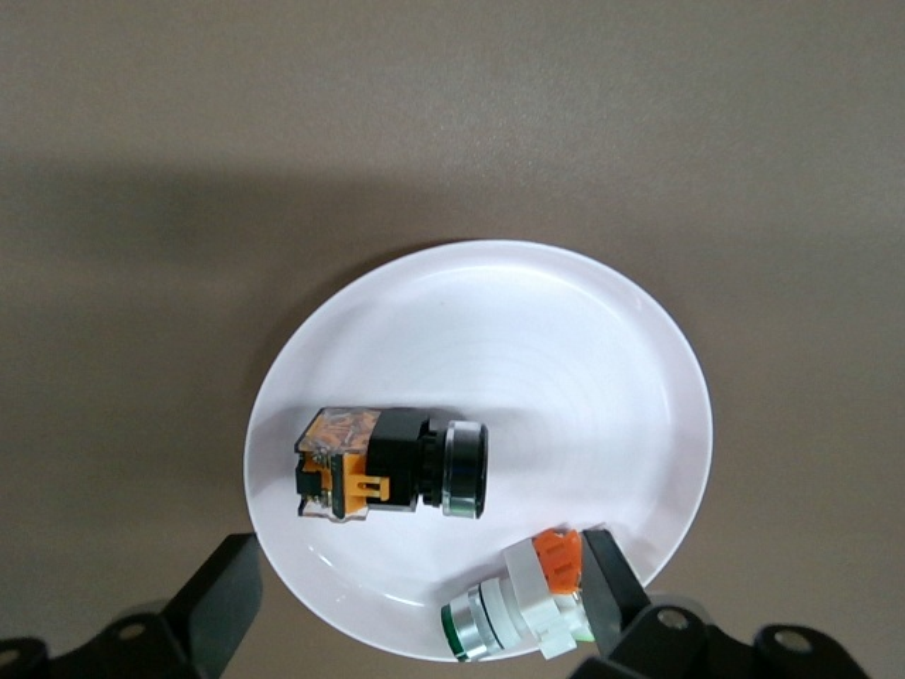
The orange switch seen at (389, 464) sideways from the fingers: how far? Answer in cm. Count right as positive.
-1.2
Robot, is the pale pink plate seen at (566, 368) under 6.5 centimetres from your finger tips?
no
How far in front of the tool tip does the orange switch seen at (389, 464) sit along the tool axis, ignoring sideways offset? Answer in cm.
2.5
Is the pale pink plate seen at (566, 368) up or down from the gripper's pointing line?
up
